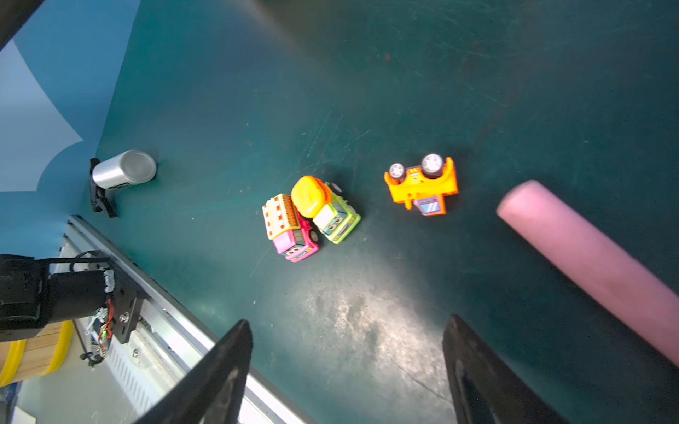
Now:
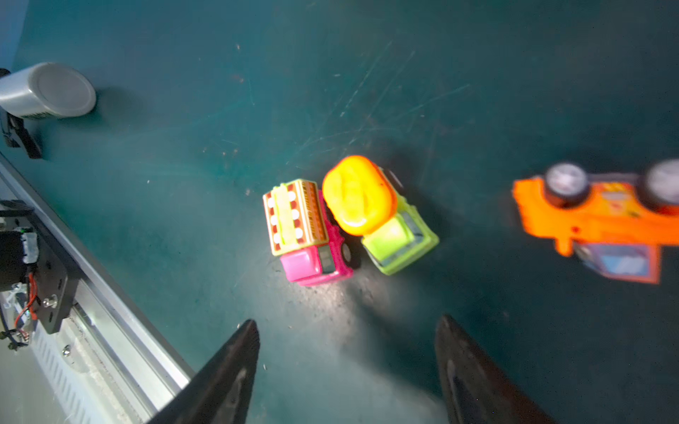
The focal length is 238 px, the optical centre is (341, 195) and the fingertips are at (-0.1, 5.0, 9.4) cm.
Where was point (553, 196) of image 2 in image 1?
[393, 180]
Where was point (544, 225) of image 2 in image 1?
[397, 196]
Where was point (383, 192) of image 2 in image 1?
[319, 191]
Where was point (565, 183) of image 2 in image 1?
[397, 172]
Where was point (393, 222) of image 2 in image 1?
[326, 206]
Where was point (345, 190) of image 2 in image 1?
[300, 194]
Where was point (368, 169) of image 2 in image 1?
[311, 180]
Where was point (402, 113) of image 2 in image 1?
[339, 150]
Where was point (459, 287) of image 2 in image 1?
[376, 243]
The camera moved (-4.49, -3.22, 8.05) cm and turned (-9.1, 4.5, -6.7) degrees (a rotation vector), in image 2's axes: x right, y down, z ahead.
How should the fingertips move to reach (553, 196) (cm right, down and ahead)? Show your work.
Match in image 1: (393, 180)
Lens distortion: small
With the camera's turn undone = (393, 180) rotated by (9.1, -4.5, 6.7) degrees = (378, 147)
Parallax in x = 378 - 553 = -175 px
Pixels from centre = 378 - 341 = 37 px
Depth = (focal length × move right - pixels from centre × move ahead) / parallax = (238 × (-4.49) - 37 × 8.05) / (-175) = (-1068.62 - 297.85) / (-175) = -1366.47 / (-175) = 7.8 cm
Right of the camera = (x - centre x) × depth / focal length = (553 - 341) × 7.8 / 238 = 6.9 cm
Down from the camera = (y - centre y) × depth / focal length = (196 - 195) × 7.8 / 238 = 0.0 cm
Offset = (right, down, depth) - fingertips = (6.9, 0.0, 7.8) - (-0.1, 5.0, 9.4) = (7.0, -5.0, -1.6) cm
If I closed now, would that point be between the fingertips? no
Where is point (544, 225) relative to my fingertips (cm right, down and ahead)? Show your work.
Match in image 1: (397, 196)
Lens distortion: small
With the camera's turn undone = (397, 196) rotated by (9.1, -4.5, 6.7) degrees = (380, 164)
Parallax in x = 380 - 544 = -164 px
Pixels from centre = 380 - 341 = 39 px
Depth = (focal length × move right - pixels from centre × move ahead) / parallax = (238 × (-4.49) - 39 × 8.05) / (-164) = (-1068.62 - 313.95) / (-164) = -1382.57 / (-164) = 8.4 cm
Right of the camera = (x - centre x) × depth / focal length = (544 - 341) × 8.4 / 238 = 7.2 cm
Down from the camera = (y - centre y) × depth / focal length = (225 - 195) × 8.4 / 238 = 1.1 cm
Offset = (right, down, depth) - fingertips = (7.2, 1.1, 8.4) - (-0.1, 5.0, 9.4) = (7.3, -3.9, -1.0) cm
If I closed now, would that point be between the fingertips? no
